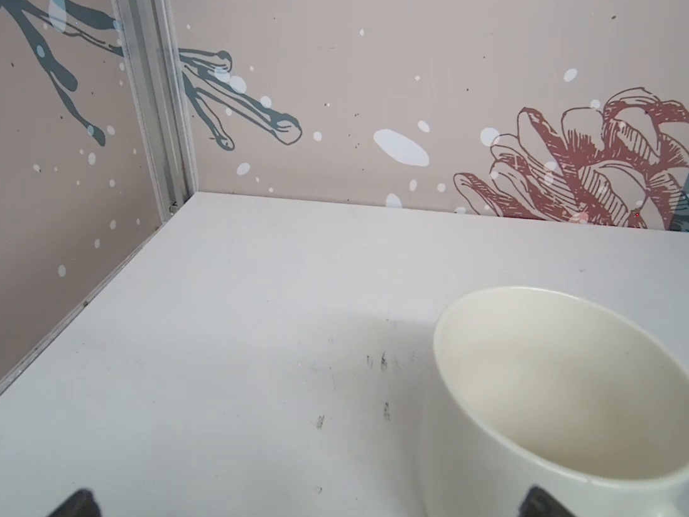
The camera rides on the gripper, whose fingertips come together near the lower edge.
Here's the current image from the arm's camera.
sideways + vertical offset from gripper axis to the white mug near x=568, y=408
right 0.113m and down 0.043m
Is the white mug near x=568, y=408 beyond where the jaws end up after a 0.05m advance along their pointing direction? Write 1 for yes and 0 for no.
1
